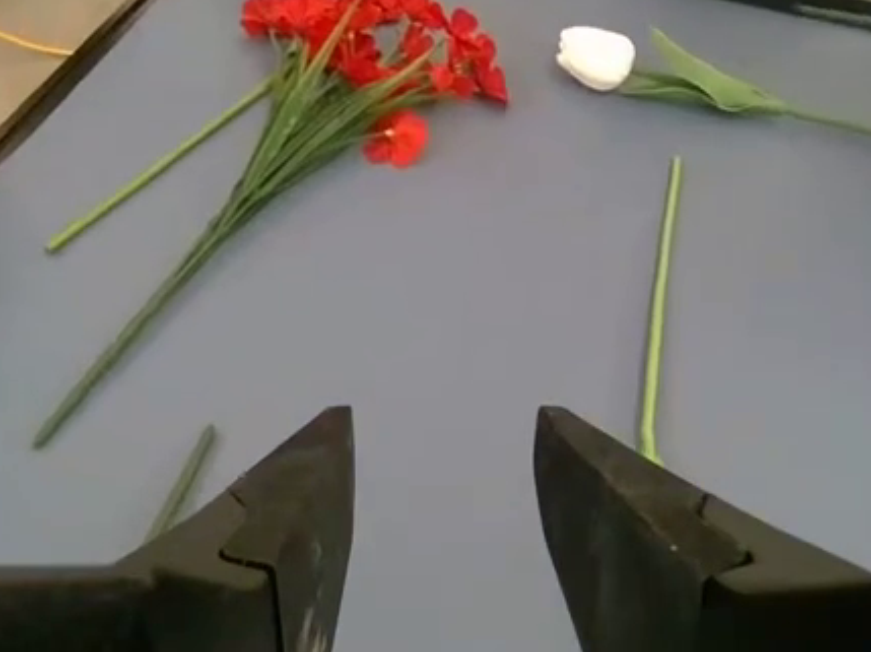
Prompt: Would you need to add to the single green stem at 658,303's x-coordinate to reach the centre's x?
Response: No

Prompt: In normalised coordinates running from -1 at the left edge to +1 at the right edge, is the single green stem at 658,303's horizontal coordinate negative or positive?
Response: Positive

